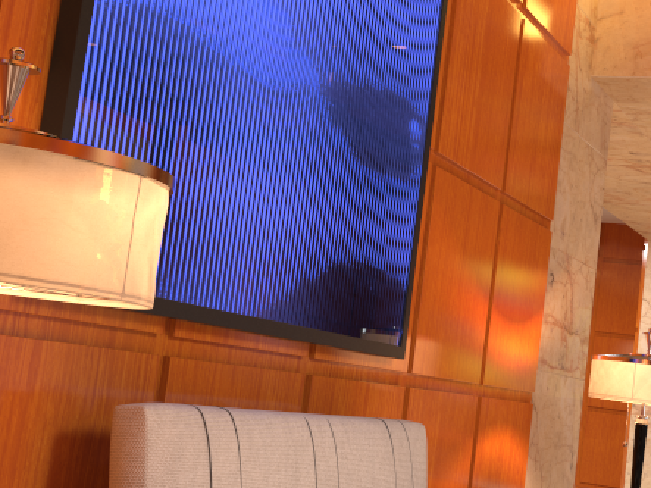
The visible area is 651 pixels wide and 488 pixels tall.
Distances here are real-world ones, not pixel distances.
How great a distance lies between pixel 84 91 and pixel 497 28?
2.80 meters

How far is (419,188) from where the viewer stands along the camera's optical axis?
14.5ft

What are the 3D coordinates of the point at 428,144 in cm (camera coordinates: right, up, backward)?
(35, 34, -445)

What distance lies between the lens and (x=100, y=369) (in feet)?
9.60

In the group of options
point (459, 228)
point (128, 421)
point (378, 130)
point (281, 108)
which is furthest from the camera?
point (459, 228)

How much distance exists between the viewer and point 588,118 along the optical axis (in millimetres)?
6704

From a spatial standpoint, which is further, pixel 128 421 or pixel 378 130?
pixel 378 130

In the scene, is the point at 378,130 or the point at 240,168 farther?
the point at 378,130

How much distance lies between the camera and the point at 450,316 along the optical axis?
4.93 m

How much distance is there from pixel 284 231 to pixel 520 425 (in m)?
2.63

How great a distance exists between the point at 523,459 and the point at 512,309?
0.77 metres

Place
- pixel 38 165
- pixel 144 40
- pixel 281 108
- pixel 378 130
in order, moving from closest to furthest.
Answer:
pixel 38 165
pixel 144 40
pixel 281 108
pixel 378 130

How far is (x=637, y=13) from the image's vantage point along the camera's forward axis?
261 inches

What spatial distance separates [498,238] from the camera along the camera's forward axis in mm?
5401

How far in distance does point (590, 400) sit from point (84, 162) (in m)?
12.9

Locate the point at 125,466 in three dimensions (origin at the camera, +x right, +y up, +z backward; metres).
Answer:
(-0.41, -0.45, -2.68)

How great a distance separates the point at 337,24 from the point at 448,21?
1.04 metres

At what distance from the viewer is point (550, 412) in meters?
6.44

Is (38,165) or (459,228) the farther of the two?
(459,228)

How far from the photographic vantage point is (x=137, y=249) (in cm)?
160

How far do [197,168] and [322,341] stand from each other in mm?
876

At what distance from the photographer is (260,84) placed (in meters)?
3.38

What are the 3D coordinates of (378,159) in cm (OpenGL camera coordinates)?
(17, 27, -409)
